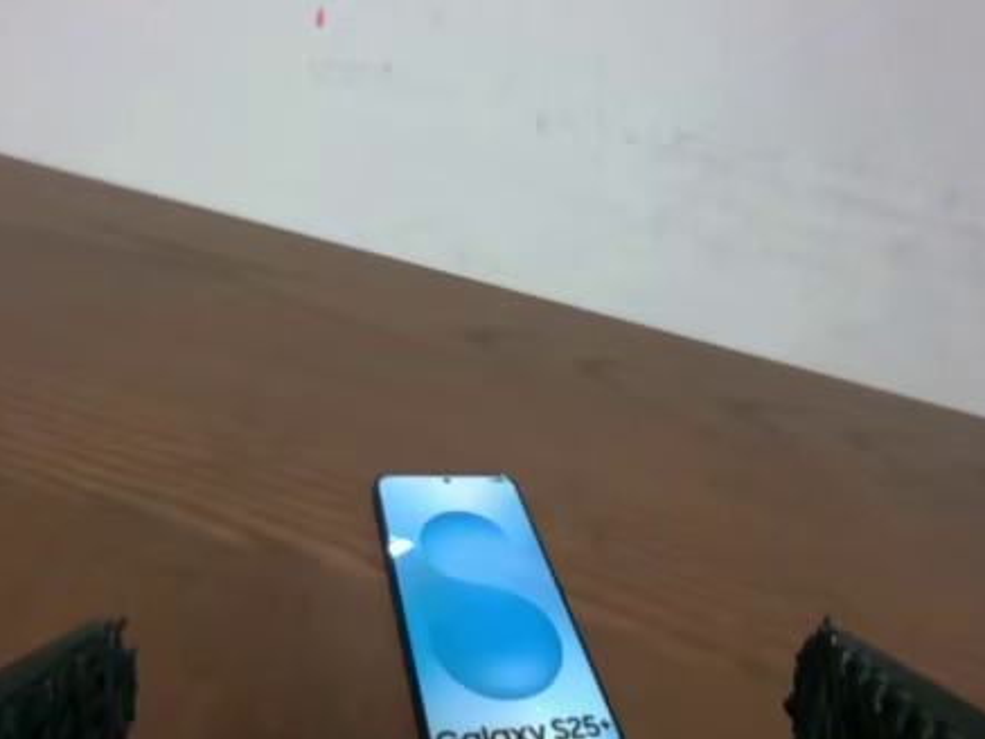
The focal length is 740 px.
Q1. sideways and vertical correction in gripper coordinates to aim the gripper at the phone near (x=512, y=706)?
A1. right by 0.6 inches; down by 5.8 inches

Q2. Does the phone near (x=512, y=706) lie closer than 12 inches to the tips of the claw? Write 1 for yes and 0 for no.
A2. 1

